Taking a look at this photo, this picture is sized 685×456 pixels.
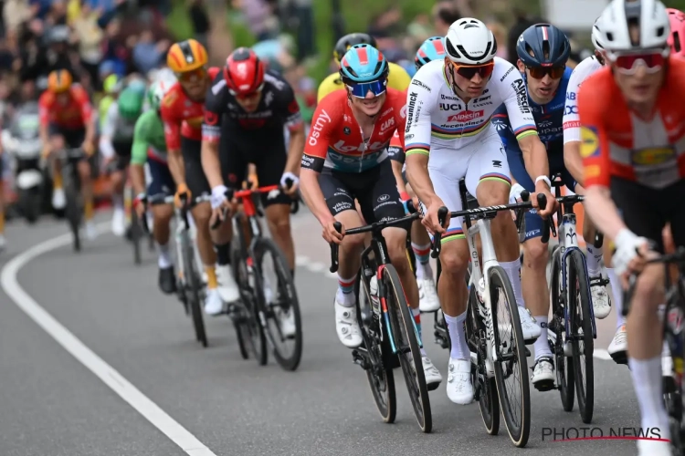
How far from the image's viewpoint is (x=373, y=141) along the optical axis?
17.3 metres

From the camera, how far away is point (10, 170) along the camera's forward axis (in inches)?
1921

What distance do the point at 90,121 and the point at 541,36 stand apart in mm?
24483

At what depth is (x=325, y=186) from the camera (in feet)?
57.5

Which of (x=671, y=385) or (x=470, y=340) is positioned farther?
(x=470, y=340)

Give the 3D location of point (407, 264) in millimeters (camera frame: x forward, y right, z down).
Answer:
(16656, 389, 220)

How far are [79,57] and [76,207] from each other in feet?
56.8

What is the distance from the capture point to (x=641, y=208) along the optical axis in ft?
38.6

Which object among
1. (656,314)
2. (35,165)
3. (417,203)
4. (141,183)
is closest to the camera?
(656,314)

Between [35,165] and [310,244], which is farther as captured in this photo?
[35,165]

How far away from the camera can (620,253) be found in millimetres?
10469

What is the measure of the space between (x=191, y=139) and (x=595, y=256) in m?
6.70

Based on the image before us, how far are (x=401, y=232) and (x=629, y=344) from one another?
5179 mm

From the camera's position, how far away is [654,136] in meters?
11.3

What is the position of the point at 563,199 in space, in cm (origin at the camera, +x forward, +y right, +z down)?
(1458, 115, -15)

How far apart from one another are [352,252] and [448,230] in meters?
1.89

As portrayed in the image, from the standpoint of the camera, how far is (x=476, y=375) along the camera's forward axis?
49.2ft

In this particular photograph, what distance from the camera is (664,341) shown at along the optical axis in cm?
1149

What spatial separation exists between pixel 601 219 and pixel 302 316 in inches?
589

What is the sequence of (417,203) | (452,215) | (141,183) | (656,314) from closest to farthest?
(656,314) < (452,215) < (417,203) < (141,183)

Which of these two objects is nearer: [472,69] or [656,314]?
[656,314]

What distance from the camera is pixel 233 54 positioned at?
2025cm

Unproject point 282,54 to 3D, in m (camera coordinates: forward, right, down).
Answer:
(50.41, -1.08, -3.14)
